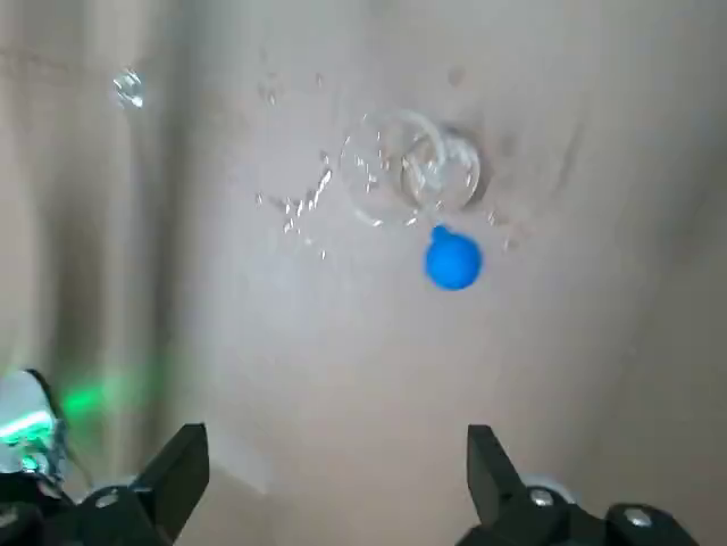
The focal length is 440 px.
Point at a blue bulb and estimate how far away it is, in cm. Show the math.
Position in the image: (453, 258)
Endpoints: (426, 251), (480, 269)
Size in the image = sqrt((480 - 426)**2 + (269 - 251)**2) = 57 px
True size ~ 3.3 cm
Distance from the camera = focal length * true size / size in the image = 440 * 3.3 / 57 = 25.5 cm
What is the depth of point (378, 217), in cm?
49.3
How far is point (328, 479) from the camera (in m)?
0.588
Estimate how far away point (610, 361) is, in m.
0.406
